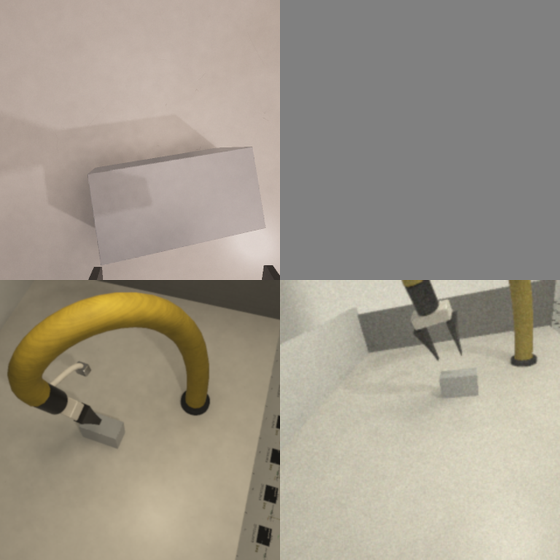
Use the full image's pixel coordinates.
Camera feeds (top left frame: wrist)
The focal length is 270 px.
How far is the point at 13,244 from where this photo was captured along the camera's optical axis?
0.772ft

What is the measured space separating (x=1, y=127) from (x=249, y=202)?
0.674ft

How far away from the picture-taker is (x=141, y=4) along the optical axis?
0.253 meters

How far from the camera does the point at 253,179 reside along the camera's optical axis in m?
0.184

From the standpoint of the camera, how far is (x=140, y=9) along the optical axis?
25.3 cm

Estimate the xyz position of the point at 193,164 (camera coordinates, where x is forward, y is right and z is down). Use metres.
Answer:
(0.181, 0.036, 0.016)

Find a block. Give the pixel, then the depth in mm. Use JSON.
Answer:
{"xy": [174, 202], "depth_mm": 179}

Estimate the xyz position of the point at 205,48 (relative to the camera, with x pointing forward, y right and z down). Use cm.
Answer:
(25.7, 6.3, -8.8)

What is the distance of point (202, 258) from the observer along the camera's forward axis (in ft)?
0.815

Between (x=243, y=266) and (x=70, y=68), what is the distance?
0.242 meters

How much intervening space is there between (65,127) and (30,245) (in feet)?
0.334

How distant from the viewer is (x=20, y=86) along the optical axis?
241mm

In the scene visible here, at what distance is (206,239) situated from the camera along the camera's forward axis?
0.180 meters

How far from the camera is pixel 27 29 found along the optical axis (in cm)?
24.3

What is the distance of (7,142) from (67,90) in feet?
0.215
